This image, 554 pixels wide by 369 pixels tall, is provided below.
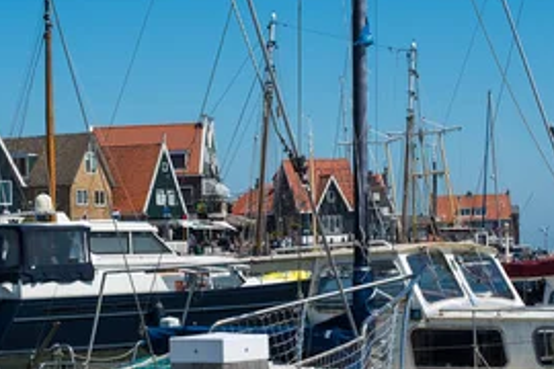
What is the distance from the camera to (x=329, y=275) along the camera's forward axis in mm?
20422

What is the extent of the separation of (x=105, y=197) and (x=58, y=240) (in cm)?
4006

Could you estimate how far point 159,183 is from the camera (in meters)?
77.3

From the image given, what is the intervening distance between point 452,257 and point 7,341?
1801 centimetres

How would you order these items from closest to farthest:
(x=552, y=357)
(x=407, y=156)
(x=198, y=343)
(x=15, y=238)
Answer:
(x=198, y=343), (x=552, y=357), (x=15, y=238), (x=407, y=156)

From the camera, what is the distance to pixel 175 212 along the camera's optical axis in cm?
7781

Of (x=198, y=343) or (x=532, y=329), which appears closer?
(x=198, y=343)

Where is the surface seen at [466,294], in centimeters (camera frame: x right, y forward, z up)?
(258, 1758, -150)

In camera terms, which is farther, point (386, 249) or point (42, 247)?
point (42, 247)

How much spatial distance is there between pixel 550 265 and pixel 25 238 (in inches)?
640

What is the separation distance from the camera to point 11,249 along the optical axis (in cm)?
3419

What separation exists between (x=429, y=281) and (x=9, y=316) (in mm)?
18276

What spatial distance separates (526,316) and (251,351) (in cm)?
1100

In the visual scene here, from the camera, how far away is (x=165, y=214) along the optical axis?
247 feet

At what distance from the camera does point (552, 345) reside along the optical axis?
629 inches

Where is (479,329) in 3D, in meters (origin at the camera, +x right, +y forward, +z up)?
(2.53, 16.19, -1.82)

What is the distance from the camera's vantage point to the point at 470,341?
53.3 ft

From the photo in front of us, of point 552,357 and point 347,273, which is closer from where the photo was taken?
point 552,357

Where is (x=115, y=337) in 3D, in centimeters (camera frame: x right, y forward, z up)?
(-449, 3575, -426)

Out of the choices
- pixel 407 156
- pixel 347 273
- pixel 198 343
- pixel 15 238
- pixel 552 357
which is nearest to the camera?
pixel 198 343

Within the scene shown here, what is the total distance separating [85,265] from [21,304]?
2560mm

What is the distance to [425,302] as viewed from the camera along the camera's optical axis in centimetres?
1689

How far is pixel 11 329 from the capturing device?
3339cm
